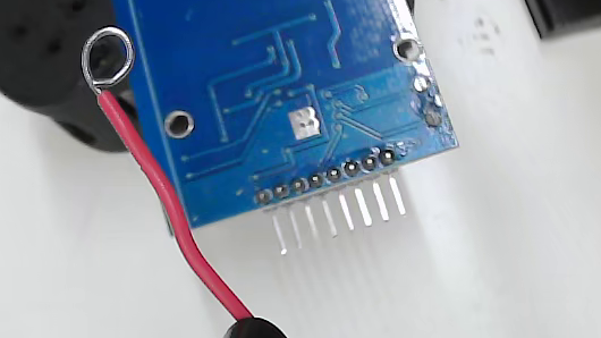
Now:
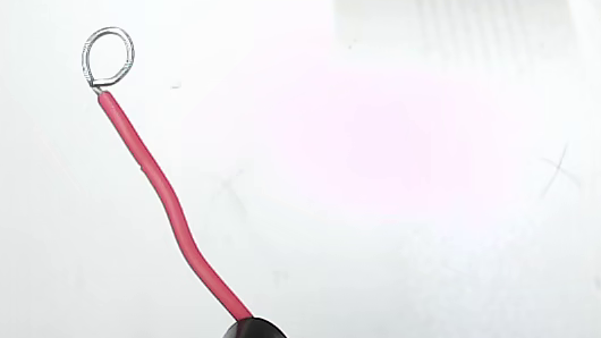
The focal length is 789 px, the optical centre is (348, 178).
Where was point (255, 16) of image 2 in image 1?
out of view
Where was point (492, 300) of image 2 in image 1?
out of view
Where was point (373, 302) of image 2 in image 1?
out of view
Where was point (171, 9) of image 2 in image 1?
out of view
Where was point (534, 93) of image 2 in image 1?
out of view
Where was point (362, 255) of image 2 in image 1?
out of view
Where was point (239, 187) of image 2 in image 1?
out of view
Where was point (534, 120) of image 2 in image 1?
out of view
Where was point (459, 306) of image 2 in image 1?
out of view
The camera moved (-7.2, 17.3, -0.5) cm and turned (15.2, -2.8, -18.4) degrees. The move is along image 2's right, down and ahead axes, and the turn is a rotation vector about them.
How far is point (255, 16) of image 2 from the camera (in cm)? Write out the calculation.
Same point in image 1: out of view, so can't triangulate
Depth by eye ≈ 28.9 cm
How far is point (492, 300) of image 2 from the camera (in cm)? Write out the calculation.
Same point in image 1: out of view, so can't triangulate
Depth by eye ≈ 25.0 cm
